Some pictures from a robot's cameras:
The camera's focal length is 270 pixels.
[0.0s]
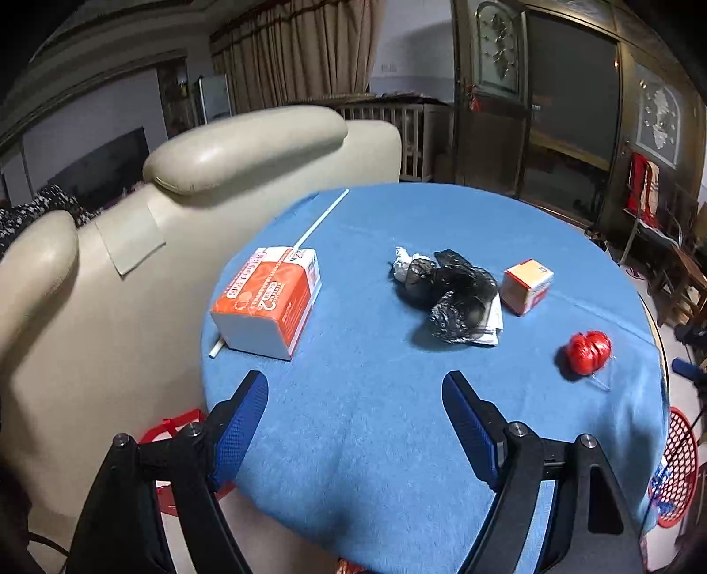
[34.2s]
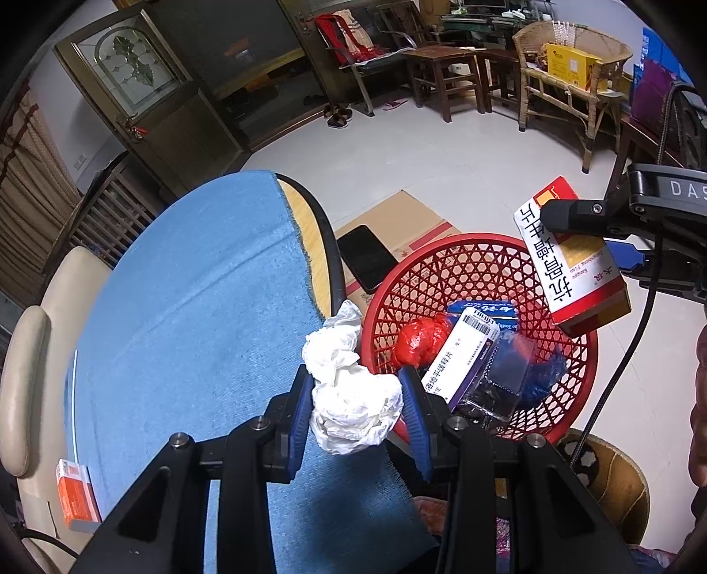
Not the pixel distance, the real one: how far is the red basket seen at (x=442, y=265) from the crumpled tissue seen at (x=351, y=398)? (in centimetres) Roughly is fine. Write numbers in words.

twenty-five centimetres

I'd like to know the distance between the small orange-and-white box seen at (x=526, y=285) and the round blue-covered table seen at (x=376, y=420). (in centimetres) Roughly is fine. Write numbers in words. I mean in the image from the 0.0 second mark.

twenty-six centimetres

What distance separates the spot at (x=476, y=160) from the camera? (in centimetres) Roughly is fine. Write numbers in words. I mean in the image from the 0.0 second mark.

one hundred seventy-two centimetres

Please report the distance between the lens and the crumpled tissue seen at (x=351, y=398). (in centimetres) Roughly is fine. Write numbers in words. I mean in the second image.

ten centimetres

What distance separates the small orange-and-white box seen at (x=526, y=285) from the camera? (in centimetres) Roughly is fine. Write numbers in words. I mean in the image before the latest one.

thirty-one centimetres

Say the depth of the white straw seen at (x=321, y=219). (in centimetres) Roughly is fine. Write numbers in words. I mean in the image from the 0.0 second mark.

fifty-seven centimetres

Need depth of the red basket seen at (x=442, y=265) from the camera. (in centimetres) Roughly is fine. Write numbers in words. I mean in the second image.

thirty-one centimetres

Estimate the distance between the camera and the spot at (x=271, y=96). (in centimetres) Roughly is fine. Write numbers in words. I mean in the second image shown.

one hundred ninety-eight centimetres

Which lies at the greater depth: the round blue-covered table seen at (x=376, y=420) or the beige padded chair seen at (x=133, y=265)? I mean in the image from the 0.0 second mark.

the beige padded chair

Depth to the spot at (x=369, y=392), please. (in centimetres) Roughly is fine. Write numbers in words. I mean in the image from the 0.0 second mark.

twenty-seven centimetres

